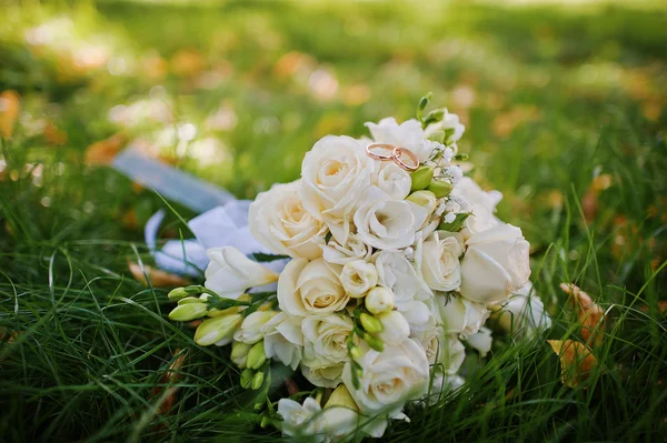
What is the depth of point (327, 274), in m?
0.557
